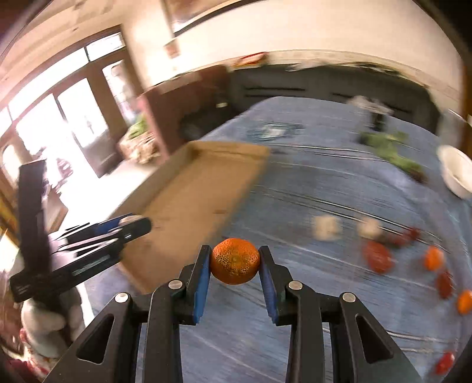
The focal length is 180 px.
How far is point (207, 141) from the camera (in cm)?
38.3
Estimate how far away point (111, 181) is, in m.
2.236
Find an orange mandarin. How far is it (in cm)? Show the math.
Location: (234, 261)
Opposite edges: (235, 237), (235, 285)
Apparent span = 285 − 237 = 48 px
Actual span ≈ 3.1 cm
Depth = focal length × actual span ÷ apparent span = 180 × 3.1 ÷ 48 = 11.6 cm
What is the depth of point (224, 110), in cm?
146.5
